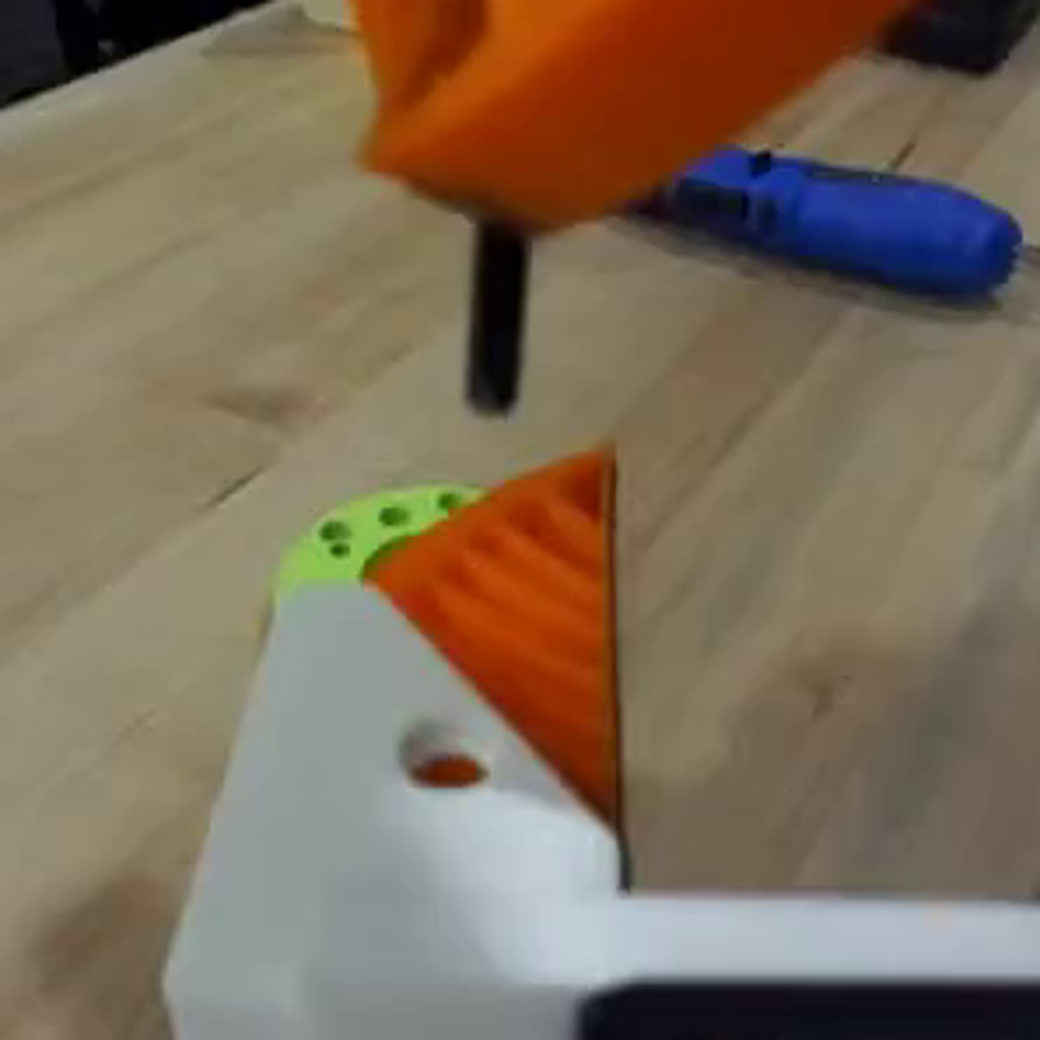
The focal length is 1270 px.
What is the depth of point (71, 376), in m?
0.492
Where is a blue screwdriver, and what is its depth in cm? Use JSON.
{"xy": [884, 229], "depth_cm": 54.6}
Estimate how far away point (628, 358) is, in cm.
51.7
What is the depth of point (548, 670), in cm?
16.5
